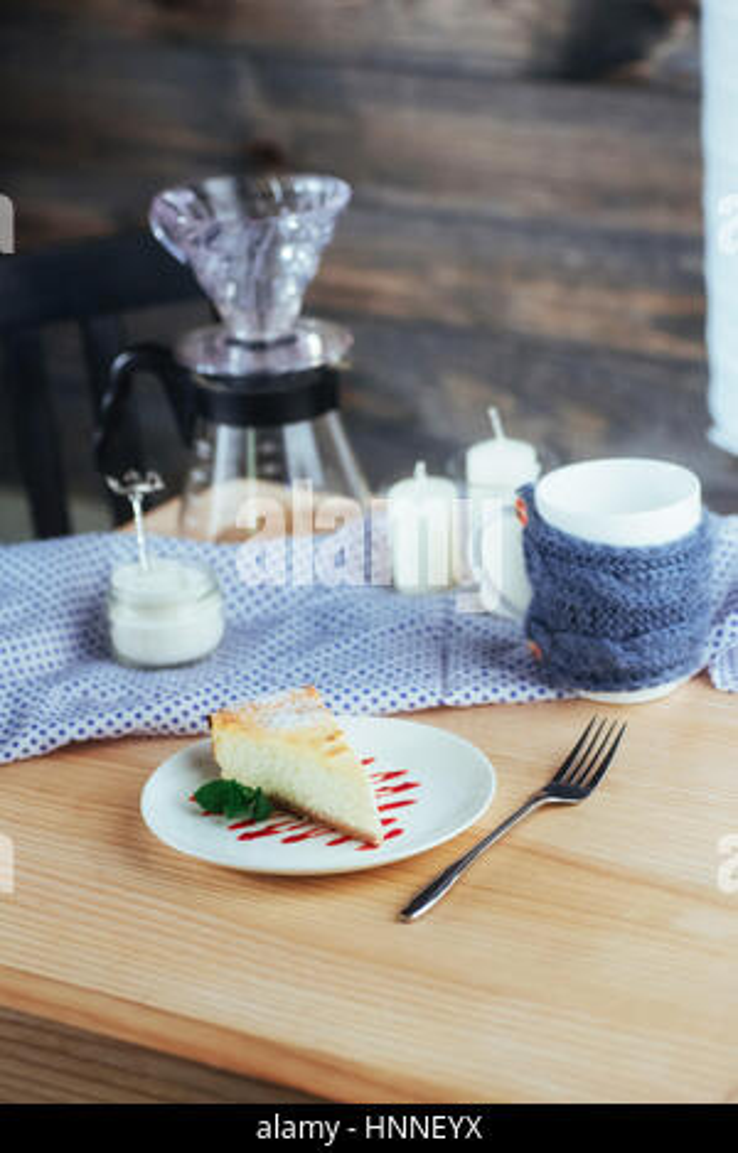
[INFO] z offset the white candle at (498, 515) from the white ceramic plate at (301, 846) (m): 0.17
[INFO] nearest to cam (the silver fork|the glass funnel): silver fork
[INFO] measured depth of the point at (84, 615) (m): 1.33
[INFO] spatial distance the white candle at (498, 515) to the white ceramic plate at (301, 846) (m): 0.25
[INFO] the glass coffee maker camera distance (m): 1.37
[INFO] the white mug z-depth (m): 1.19
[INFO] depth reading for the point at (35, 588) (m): 1.34
